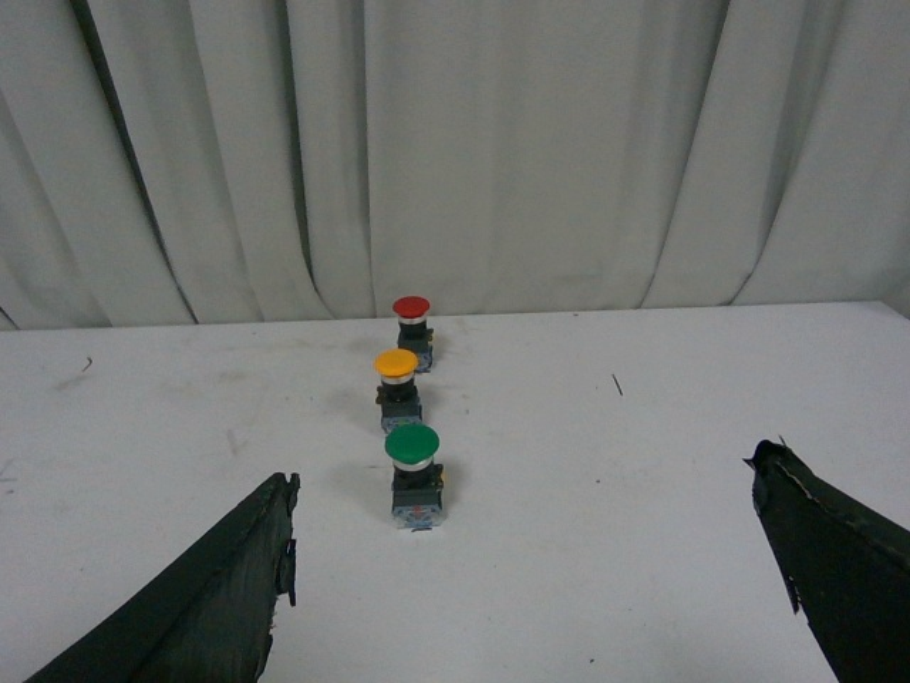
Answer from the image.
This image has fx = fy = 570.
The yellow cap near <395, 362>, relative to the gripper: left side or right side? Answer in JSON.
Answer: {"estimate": "left"}
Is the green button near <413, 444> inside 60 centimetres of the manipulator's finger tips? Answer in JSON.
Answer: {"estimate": true}
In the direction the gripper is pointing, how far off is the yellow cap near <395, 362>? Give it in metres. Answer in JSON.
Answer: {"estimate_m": 0.340}
